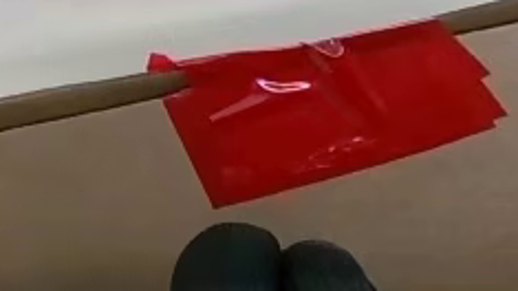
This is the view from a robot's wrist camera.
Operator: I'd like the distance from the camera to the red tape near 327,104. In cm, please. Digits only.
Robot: 13.9
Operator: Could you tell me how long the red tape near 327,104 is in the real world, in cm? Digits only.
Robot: 5.2
